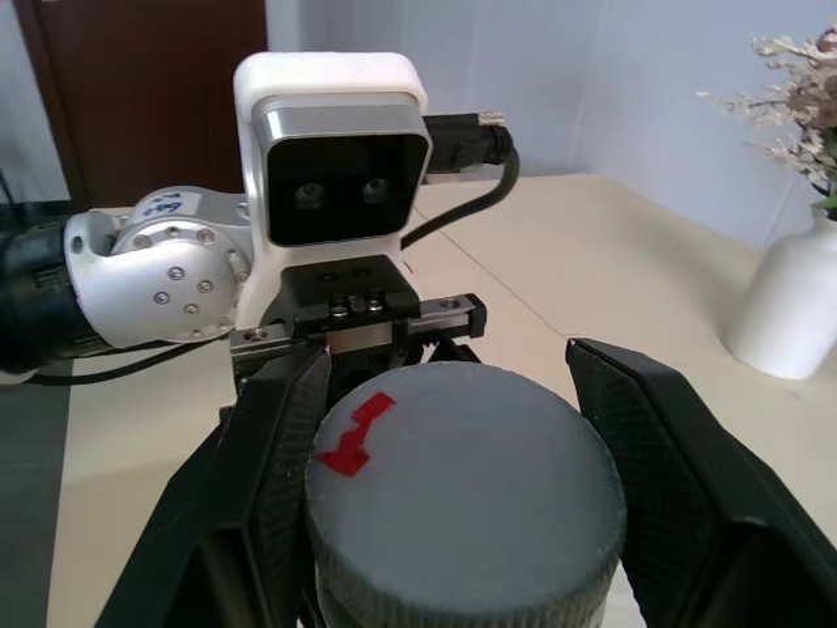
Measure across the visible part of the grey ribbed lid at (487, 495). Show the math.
Actual size: about 4.6 cm
Endpoints: (306, 495), (623, 495)
Size in pixels = 623 - 306 = 317 px
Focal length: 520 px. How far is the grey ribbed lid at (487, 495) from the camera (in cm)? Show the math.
Distance from the camera = focal length * actual size / size in pixels = 520 * 4.6 / 317 = 7.5 cm
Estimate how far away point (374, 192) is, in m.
0.146
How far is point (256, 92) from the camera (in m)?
0.121
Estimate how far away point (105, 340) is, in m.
0.214
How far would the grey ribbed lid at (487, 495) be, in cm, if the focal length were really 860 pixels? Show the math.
Distance from the camera = focal length * actual size / size in pixels = 860 * 4.6 / 317 = 12.5 cm
